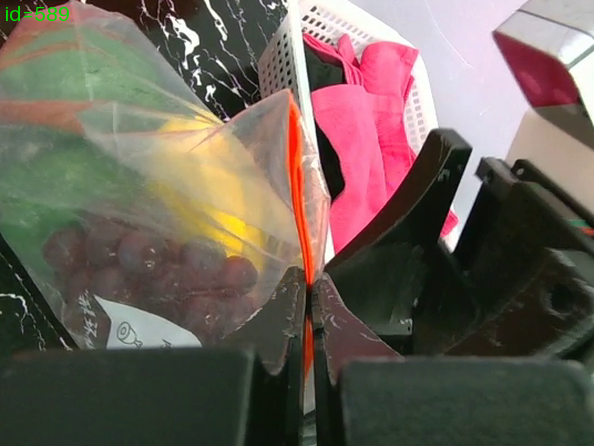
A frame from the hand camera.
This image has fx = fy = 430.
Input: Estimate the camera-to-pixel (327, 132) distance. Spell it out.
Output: sixteen inches
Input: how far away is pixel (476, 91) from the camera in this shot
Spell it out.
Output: twenty-four inches
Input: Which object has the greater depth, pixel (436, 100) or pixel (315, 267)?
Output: pixel (436, 100)
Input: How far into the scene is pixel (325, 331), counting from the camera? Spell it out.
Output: four inches
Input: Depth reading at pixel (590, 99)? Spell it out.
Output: four inches
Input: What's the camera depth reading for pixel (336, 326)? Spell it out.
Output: four inches
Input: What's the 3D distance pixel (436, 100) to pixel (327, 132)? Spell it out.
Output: thirteen inches
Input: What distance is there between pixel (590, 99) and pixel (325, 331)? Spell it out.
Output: four inches
